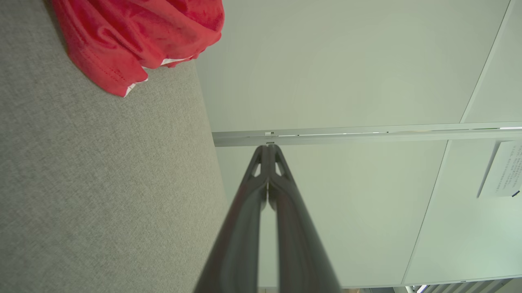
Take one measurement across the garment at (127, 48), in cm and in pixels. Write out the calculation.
Actual size ≈ 11.3 cm
Edge pixels: (67, 48), (206, 48)
Size in the image = 206 - 67 = 139 px
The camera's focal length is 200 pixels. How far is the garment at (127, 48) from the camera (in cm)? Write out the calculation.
Distance = focal length * actual size / size in the image = 200 * 11.3 / 139 = 16.3 cm
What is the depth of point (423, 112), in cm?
69.1
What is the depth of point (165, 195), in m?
0.247
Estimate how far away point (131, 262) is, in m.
0.189
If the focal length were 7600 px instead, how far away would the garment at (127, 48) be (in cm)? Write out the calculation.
Distance = focal length * actual size / size in the image = 7600 * 11.3 / 139 = 617.8 cm
